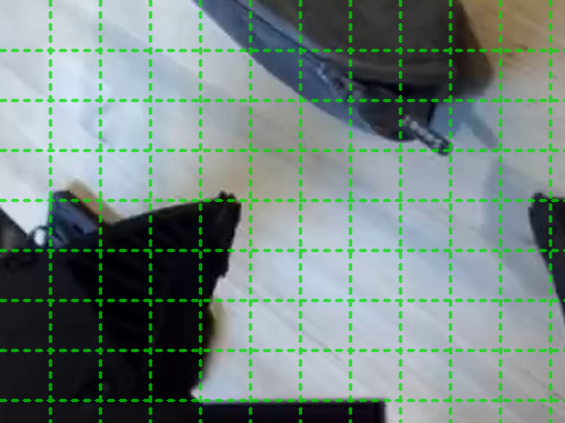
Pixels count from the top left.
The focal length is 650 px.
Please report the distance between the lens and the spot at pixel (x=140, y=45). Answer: Around 499 millimeters.
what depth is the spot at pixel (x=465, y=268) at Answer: Around 343 millimeters.
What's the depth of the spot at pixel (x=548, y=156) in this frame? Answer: Around 303 millimeters.
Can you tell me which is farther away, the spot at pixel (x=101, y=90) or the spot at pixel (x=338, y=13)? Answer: The spot at pixel (x=101, y=90).
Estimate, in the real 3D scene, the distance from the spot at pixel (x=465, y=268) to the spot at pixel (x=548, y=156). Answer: Around 76 millimeters.
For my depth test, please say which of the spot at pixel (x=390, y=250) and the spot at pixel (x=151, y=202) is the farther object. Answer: The spot at pixel (x=151, y=202).
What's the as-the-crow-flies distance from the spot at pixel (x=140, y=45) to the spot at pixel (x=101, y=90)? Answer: Around 61 millimeters.
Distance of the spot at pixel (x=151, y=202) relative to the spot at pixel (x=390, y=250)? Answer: Around 216 millimeters.
